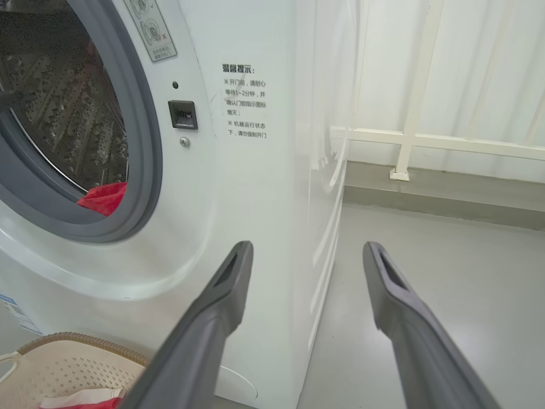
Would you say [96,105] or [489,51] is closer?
[96,105]

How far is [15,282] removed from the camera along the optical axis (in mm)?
455

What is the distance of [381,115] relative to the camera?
3.145 ft

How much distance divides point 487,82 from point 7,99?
3.800 ft

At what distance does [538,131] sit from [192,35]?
1161 millimetres

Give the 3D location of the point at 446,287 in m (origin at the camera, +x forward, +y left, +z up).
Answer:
(0.638, -0.427, -0.204)

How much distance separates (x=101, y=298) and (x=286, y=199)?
1.050ft

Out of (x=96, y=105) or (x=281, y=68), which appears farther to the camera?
(x=96, y=105)

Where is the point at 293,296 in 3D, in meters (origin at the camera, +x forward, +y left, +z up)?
(0.261, -0.020, -0.088)

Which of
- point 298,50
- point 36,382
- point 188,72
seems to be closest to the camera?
point 298,50

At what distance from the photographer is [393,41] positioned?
83.7 centimetres

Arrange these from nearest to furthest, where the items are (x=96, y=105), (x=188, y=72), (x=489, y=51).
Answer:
1. (x=188, y=72)
2. (x=96, y=105)
3. (x=489, y=51)

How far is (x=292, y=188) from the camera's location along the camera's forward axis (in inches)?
7.96

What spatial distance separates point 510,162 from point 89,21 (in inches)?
49.58

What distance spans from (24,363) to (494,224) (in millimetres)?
1191

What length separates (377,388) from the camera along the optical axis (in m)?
0.450

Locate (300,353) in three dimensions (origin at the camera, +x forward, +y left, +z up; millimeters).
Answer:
(354, -35, -193)

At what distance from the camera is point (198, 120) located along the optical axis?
0.723 ft

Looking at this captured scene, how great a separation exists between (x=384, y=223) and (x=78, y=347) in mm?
820

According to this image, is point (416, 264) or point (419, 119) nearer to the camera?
point (416, 264)

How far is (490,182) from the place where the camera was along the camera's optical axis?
0.948m

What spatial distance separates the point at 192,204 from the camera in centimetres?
26.8

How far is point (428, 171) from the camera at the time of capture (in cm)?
104.9
